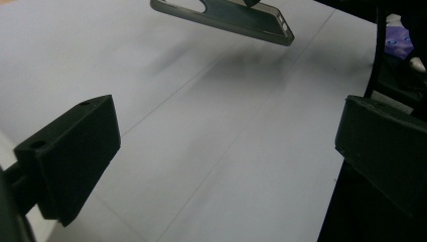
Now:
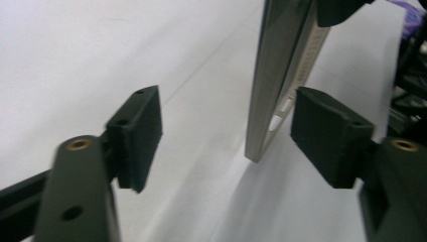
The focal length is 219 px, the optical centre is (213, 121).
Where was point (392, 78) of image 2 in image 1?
[368, 80]
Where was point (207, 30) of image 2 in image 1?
[216, 40]
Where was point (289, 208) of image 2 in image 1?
[272, 159]
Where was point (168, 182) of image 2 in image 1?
[183, 135]
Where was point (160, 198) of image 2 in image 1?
[176, 144]
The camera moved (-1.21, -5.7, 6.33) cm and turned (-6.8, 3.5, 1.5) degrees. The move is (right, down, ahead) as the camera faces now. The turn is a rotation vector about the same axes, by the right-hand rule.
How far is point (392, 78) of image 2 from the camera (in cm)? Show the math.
Same point in image 1: (368, 80)
Lens distortion: small
With the camera's turn undone = (368, 80) rotated by (6.8, -3.5, -1.5) degrees = (352, 51)
Parallax in x = 352 - 392 = -40 px
Pixels from centre = 352 - 213 = 139 px
Depth = (focal length * move right - pixels from centre * move ahead) / parallax = (219 * (-1.21) - 139 * 6.33) / (-40) = (-264.99 - 879.87) / (-40) = -1144.86 / (-40) = 28.6 cm
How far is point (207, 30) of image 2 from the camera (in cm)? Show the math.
Same point in image 1: (216, 40)
Lens distortion: small
With the camera's turn undone = (216, 40) rotated by (6.8, -3.5, -1.5) degrees = (200, 9)
Parallax in y = 9 - 30 = -21 px
Pixels from centre = 9 - 121 = -112 px
Depth = (focal length * move down - pixels from centre * move ahead) / parallax = (219 * (-5.7) - (-112) * 6.33) / (-21) = (-1248.3 - (-708.96)) / (-21) = -539.34 / (-21) = 25.7 cm
